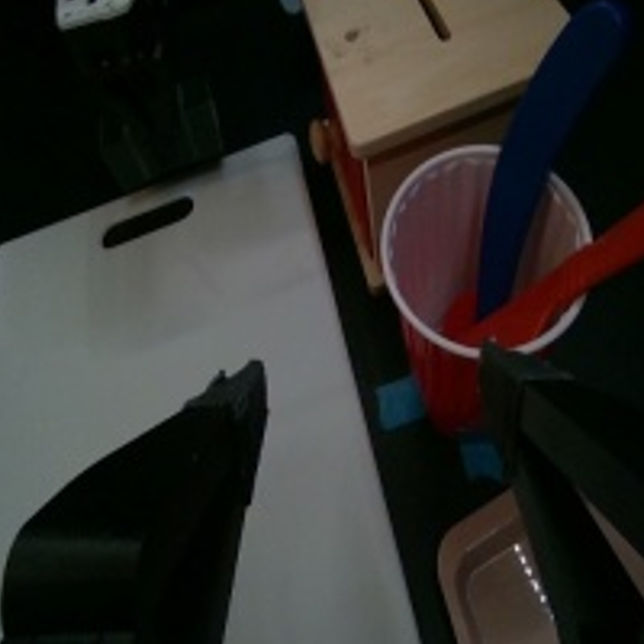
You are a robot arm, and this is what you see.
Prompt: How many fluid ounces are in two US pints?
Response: There are 32 US fluid ounces in two US pints.

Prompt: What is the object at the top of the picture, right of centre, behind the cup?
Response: It is a wooden box with a slot in its top.

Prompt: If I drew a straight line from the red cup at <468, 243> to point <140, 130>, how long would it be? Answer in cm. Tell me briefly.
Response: Estimated: 24.6 cm.

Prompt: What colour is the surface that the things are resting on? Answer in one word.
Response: Black

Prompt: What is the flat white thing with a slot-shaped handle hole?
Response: It looks like a white cutting board.

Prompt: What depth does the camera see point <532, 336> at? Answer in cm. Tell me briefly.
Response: Roughly 22.1 cm.

